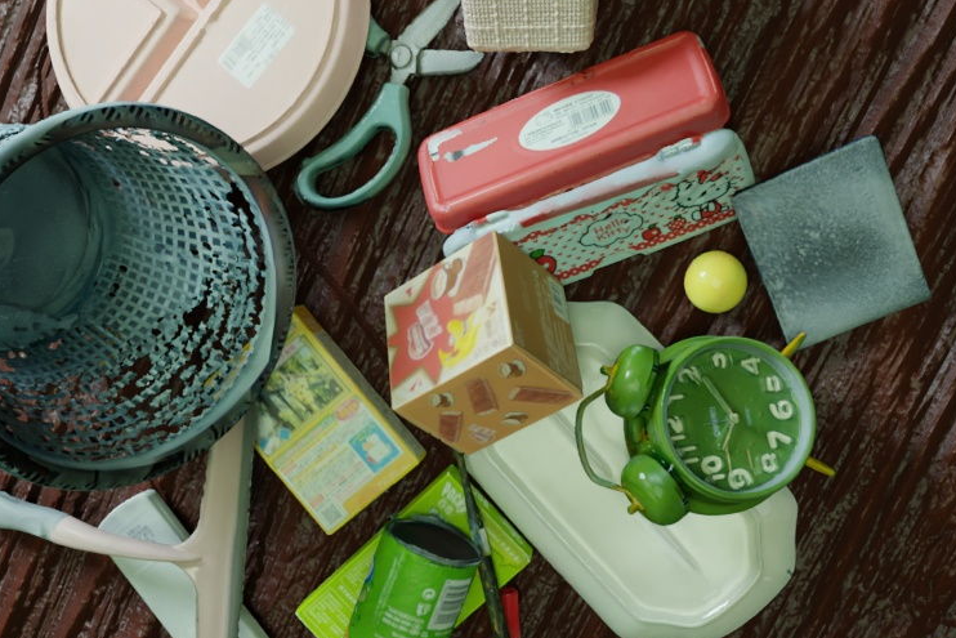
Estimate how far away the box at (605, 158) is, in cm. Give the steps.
Endpoints: (431, 219), (729, 105)
True size ~ 20.8 cm
Apparent size = sqrt((729 - 431)**2 + (219 - 105)**2) = 319 px
Focal length ~ 1180 px
Depth = focal length * true size / apparent size = 1180 * 20.8 / 319 = 76.9 cm
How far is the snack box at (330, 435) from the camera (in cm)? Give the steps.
Endpoints: (293, 309), (420, 461)
True size ~ 13.8 cm
Apparent size = sqrt((420 - 293)**2 + (461 - 309)**2) = 198 px
Depth = focal length * true size / apparent size = 1180 * 13.8 / 198 = 82.2 cm
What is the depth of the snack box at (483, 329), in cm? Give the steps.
Endpoints: (390, 390), (568, 304)
True size ~ 12.5 cm
Apparent size = sqrt((568 - 390)**2 + (390 - 304)**2) = 198 px
Depth = focal length * true size / apparent size = 1180 * 12.5 / 198 = 74.5 cm
